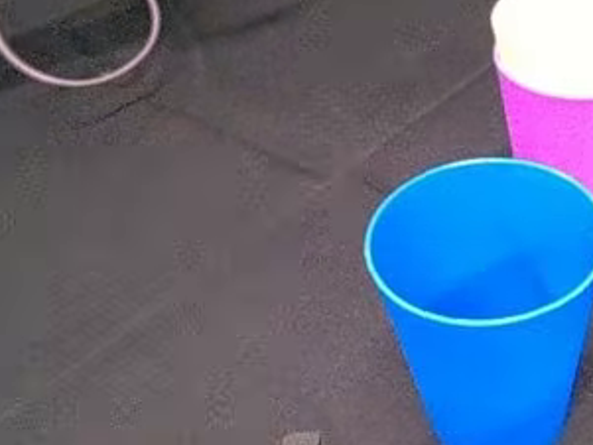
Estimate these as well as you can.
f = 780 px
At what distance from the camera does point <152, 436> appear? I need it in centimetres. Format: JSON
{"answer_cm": 27.5}
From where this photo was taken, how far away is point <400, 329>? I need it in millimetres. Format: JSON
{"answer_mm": 199}
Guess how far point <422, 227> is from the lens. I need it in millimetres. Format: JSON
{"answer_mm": 227}
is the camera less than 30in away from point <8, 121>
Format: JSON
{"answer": true}
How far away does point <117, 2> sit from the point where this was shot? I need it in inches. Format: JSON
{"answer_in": 21.7}
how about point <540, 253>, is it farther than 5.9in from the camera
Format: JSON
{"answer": true}
